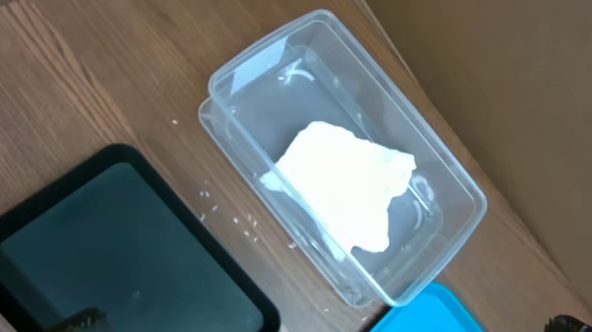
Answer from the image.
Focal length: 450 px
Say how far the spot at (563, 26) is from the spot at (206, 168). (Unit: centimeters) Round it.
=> 44cm
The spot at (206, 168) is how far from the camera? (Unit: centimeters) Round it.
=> 55cm
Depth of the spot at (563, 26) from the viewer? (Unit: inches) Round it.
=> 18in
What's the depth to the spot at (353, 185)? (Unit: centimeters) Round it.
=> 56cm
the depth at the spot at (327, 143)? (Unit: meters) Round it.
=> 0.56m
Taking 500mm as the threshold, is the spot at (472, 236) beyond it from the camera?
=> yep
